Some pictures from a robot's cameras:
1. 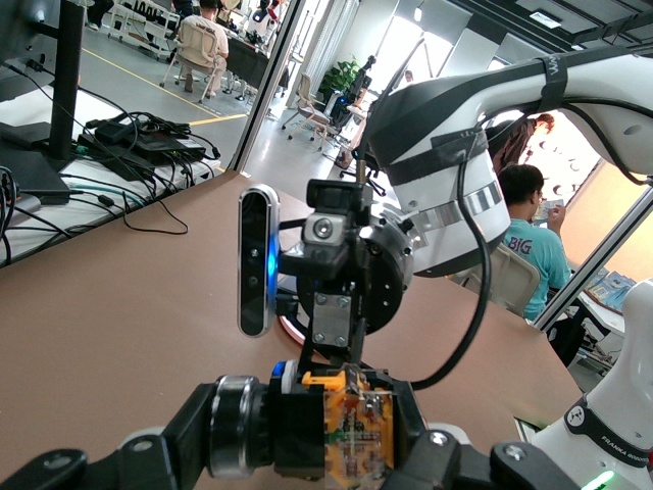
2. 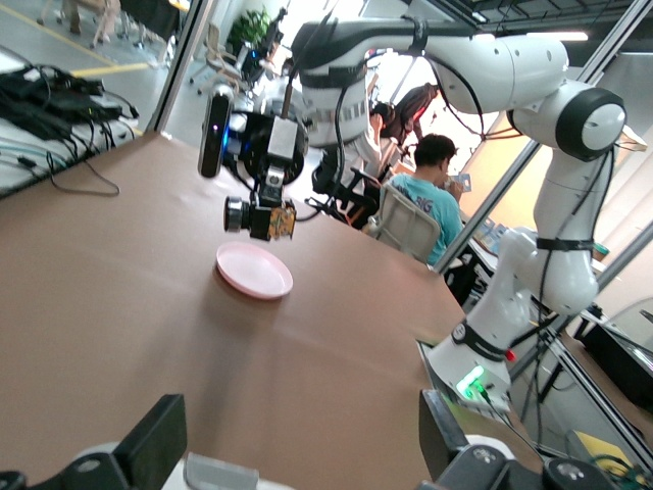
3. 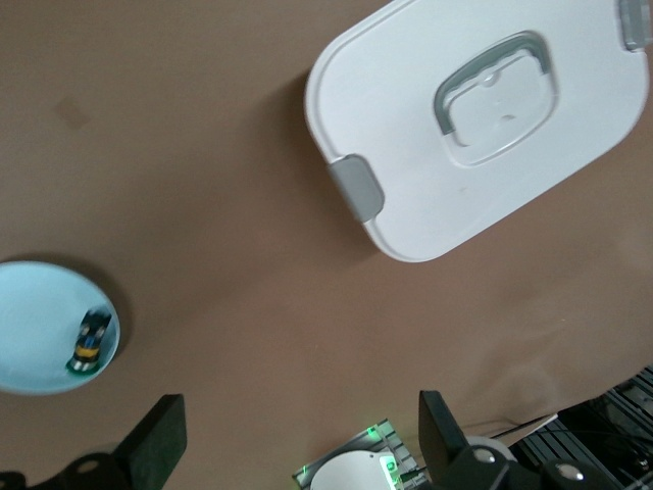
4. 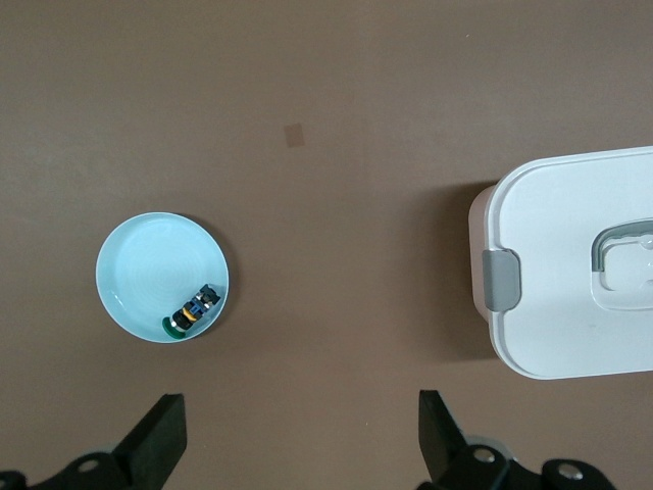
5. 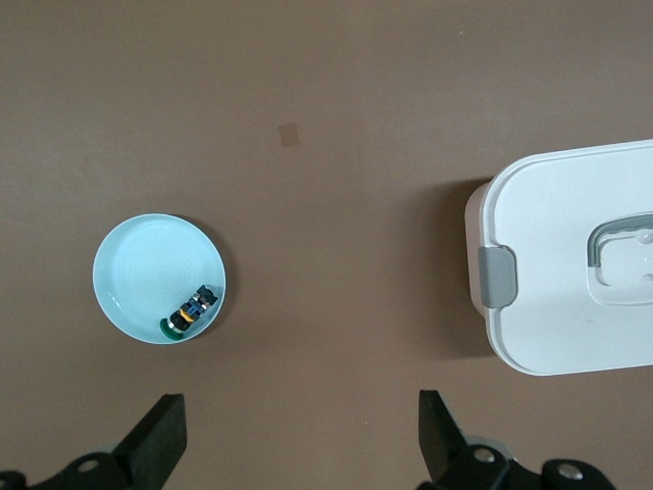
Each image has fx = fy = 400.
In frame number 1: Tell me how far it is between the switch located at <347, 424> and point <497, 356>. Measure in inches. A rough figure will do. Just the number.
42
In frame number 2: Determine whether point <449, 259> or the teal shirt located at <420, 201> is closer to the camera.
point <449, 259>
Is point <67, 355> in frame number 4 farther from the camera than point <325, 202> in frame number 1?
yes
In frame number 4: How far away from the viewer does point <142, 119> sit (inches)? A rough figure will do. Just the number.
21
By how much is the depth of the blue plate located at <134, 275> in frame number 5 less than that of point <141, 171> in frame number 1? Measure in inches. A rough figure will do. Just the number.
19
